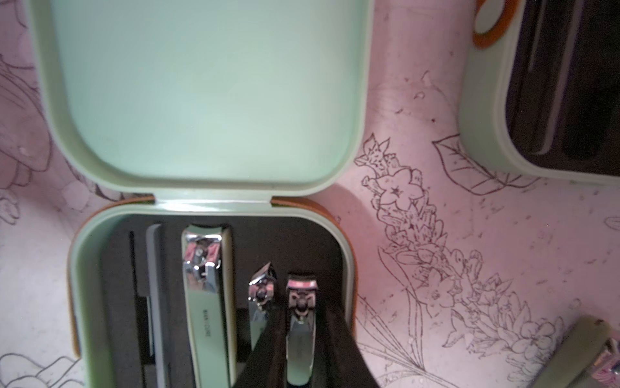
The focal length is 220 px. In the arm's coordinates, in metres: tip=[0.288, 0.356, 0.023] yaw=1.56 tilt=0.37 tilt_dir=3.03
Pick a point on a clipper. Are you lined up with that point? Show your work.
Clipper: at (302, 296)
Where the gripper would land: (305, 297)
Error right in the image ≈ -0.002 m
Error up in the image ≈ 0.013 m
Image right, in the arm's axes = (cos(yaw), sin(yaw)) = (cos(1.56), sin(1.56)) = (0.011, 1.000)
Image up, in the arm's axes = (-sin(yaw), cos(yaw)) = (-1.000, 0.011)
Move = error right * image right + error up * image up = -0.002 * (0.011, 1.000) + 0.013 * (-1.000, 0.011) = (-0.013, -0.002) m
Goal = tip + move = (0.288, 0.356) + (-0.013, -0.002) = (0.275, 0.354) m
Distance to move = sqrt((-0.013)^2 + (-0.002)^2) = 0.013 m
Lined up (within 0.02 m)? 0.013 < 0.02, so yes
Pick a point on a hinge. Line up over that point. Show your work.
Hinge: at (215, 201)
Where the gripper would land: (305, 297)
Error right in the image ≈ -0.035 m
Error up in the image ≈ 0.048 m
Image right, in the arm's axes = (cos(yaw), sin(yaw)) = (cos(1.56), sin(1.56)) = (0.011, 1.000)
Image up, in the arm's axes = (-sin(yaw), cos(yaw)) = (-1.000, 0.011)
Move = error right * image right + error up * image up = -0.035 * (0.011, 1.000) + 0.048 * (-1.000, 0.011) = (-0.048, -0.034) m
Goal = tip + move = (0.288, 0.356) + (-0.048, -0.034) = (0.240, 0.322) m
Distance to move = sqrt((-0.048)^2 + (-0.034)^2) = 0.059 m
Already lined up (within 0.02 m)? 0.059 >= 0.02, so no
